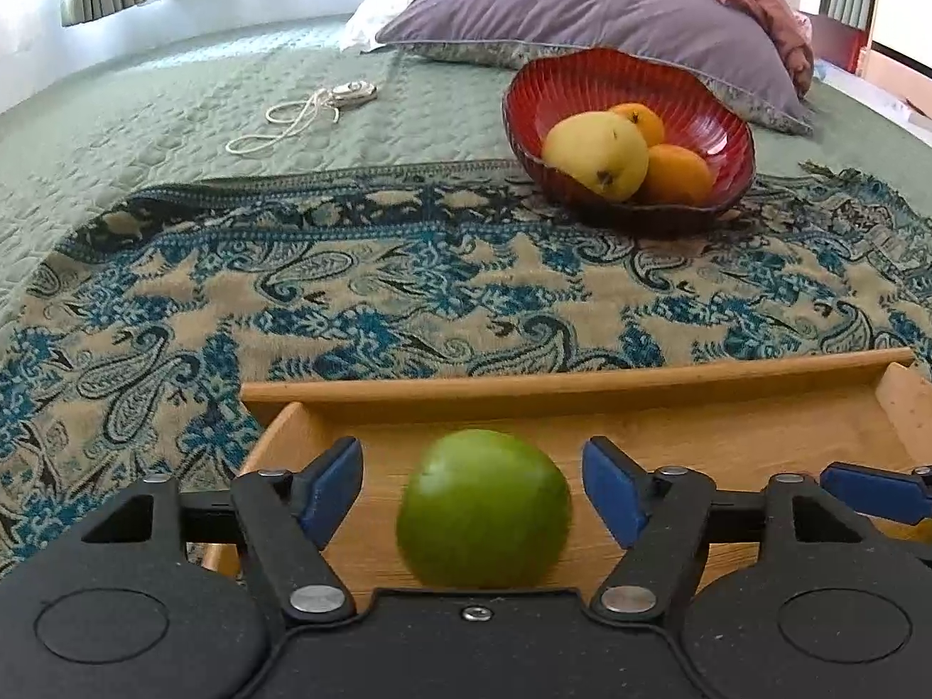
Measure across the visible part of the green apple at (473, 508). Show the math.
Physical size ≈ 5.0 cm
Endpoints: (398, 506), (572, 512)
Size in the image = sqrt((572 - 398)^2 + (512 - 506)^2) = 174 px
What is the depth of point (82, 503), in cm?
18.5
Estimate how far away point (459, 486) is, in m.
0.14
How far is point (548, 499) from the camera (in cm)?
14.1
